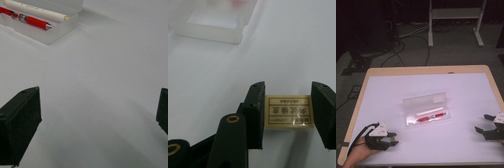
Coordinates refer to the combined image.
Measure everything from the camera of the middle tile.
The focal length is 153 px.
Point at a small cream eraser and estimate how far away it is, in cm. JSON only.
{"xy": [288, 113], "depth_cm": 9.6}
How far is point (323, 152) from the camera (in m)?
0.110
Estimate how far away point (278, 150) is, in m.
0.111
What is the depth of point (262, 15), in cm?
17.3
